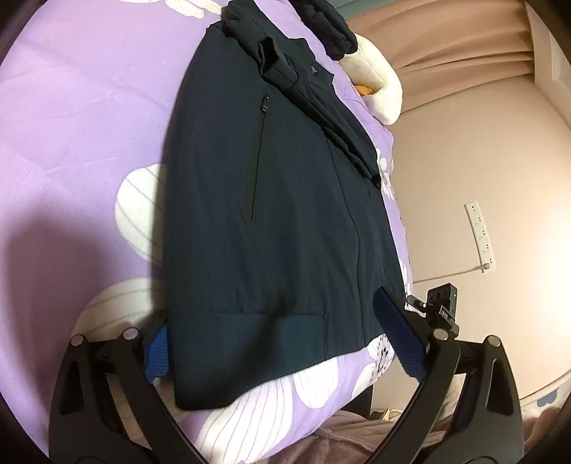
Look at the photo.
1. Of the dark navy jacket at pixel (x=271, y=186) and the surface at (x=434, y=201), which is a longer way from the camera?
the surface at (x=434, y=201)
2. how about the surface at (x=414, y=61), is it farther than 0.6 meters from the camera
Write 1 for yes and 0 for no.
1
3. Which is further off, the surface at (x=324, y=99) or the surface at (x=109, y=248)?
the surface at (x=324, y=99)
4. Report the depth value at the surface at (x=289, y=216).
0.180 meters
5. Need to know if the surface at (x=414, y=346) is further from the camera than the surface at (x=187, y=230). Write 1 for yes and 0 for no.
0
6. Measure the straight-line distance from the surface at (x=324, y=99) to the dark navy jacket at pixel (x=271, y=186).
0.306 meters
